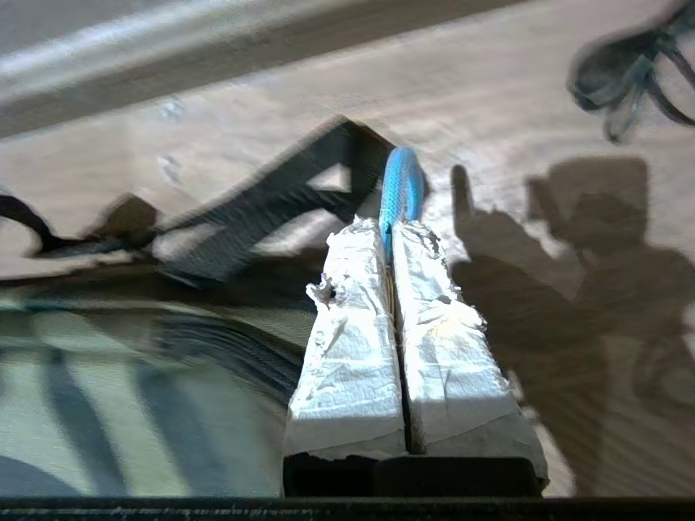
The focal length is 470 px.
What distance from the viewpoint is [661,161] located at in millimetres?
271

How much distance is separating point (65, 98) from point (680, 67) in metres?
0.414

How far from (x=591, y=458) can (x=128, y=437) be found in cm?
26.8

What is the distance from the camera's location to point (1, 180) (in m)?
0.421

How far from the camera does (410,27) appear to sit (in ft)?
0.970

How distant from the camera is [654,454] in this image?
27.8cm

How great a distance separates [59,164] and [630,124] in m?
0.436

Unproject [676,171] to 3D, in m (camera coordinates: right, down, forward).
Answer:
(0.191, -0.051, 0.269)

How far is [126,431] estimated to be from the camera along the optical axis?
0.544ft

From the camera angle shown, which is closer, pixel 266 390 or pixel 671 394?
pixel 266 390

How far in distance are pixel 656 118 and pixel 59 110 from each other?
1.399 feet

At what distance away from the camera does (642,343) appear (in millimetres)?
278

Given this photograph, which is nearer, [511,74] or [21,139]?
[511,74]

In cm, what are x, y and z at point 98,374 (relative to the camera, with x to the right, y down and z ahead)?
(-8.7, 4.0, 16.2)

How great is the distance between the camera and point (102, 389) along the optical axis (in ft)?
0.536

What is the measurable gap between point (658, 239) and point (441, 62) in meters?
0.170

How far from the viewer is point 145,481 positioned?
0.166 meters

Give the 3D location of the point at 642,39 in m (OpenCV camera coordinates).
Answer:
(0.168, -0.126, 0.265)

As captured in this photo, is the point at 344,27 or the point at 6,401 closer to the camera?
the point at 6,401

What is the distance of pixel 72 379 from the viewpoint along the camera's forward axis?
164 millimetres

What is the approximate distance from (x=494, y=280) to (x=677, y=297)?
10.4 centimetres

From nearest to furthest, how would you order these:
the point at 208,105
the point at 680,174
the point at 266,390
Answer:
1. the point at 266,390
2. the point at 680,174
3. the point at 208,105

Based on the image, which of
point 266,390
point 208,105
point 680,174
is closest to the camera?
point 266,390
